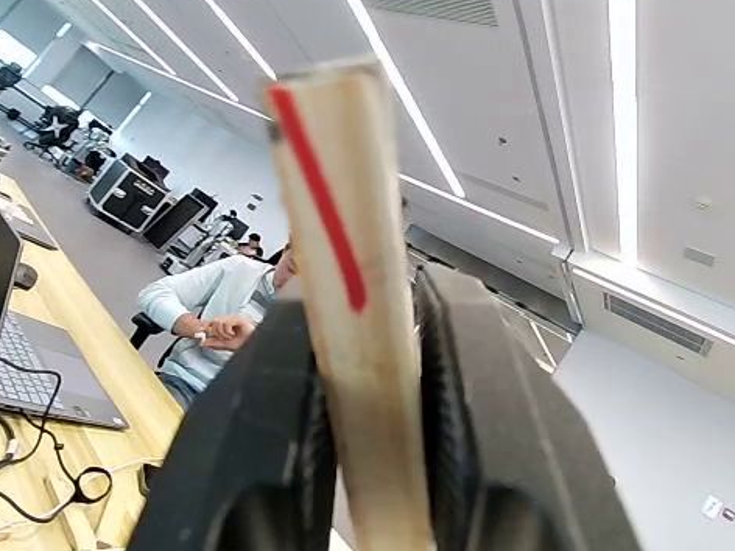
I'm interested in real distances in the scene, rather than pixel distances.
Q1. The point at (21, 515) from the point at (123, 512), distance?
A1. About 128 mm.

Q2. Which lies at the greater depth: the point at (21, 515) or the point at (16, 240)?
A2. The point at (16, 240).

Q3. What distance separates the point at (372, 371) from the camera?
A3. About 64 mm.

